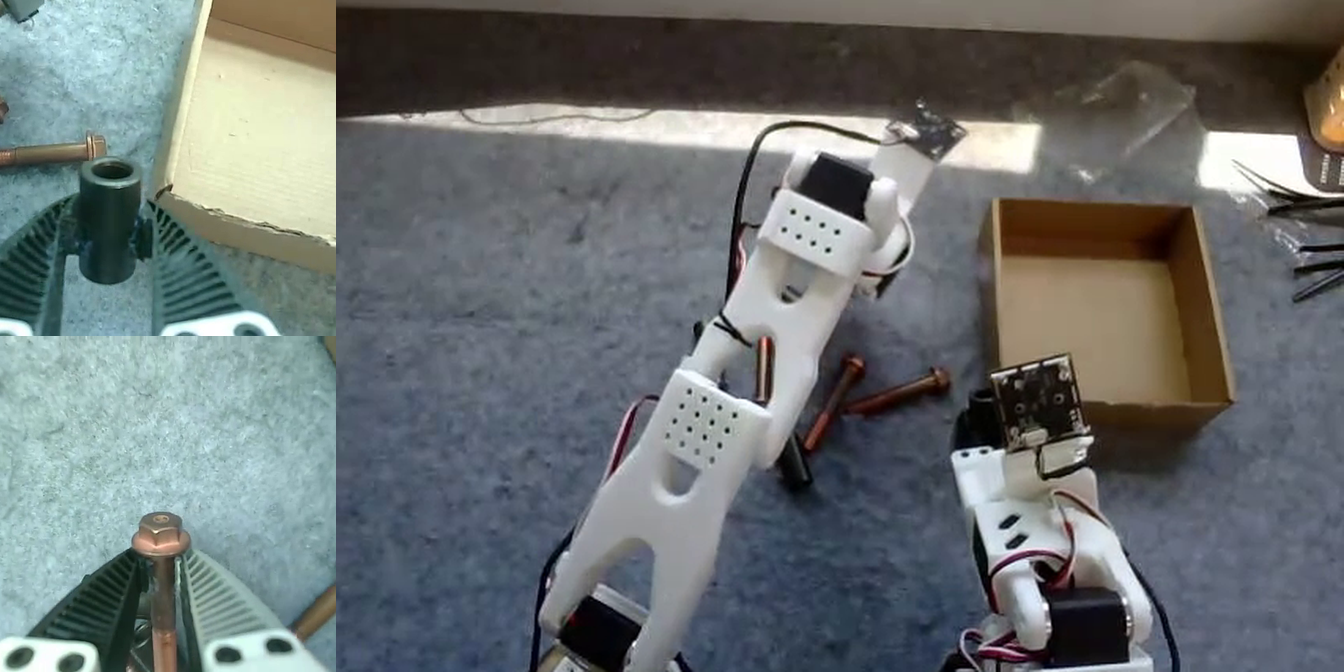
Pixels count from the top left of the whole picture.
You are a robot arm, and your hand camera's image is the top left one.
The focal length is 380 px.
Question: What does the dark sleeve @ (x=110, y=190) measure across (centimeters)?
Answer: 1.9 centimeters.

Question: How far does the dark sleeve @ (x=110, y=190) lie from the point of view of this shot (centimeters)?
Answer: 10.6 centimeters.

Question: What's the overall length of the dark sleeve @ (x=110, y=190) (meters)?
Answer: 0.039 meters.

